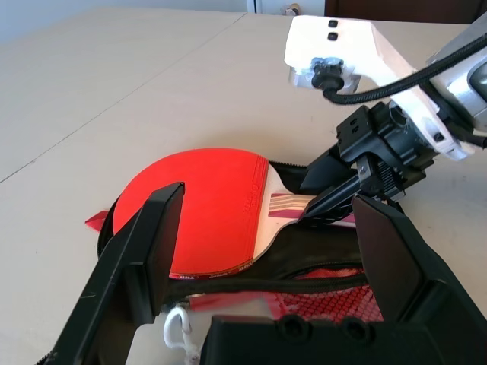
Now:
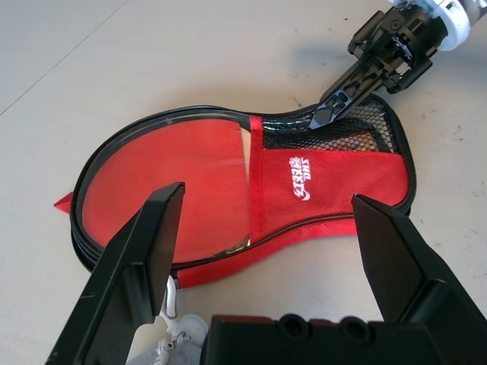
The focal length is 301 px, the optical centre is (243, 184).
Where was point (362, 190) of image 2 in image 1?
hidden
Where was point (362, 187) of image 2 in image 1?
hidden
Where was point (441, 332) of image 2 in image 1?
on the gripper
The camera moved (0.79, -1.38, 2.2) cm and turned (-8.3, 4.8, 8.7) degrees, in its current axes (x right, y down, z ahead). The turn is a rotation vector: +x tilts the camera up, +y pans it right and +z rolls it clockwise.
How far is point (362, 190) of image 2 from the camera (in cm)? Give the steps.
In image 1: hidden, so can't triangulate
Depth ≈ 23.1 cm
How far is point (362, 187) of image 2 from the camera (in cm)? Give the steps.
In image 1: hidden, so can't triangulate
Depth ≈ 23.2 cm
